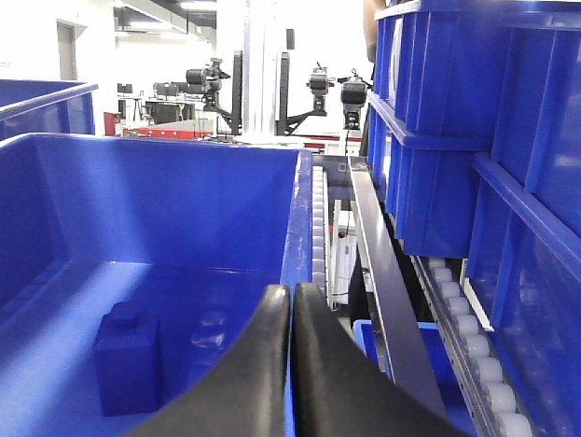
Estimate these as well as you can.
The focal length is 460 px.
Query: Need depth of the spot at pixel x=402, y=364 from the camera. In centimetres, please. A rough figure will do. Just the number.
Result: 43
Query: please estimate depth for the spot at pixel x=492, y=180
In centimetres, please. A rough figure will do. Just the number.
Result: 50
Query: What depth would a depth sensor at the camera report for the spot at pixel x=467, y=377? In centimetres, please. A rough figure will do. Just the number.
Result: 48
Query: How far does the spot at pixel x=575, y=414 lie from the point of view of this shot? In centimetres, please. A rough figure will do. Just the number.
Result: 36
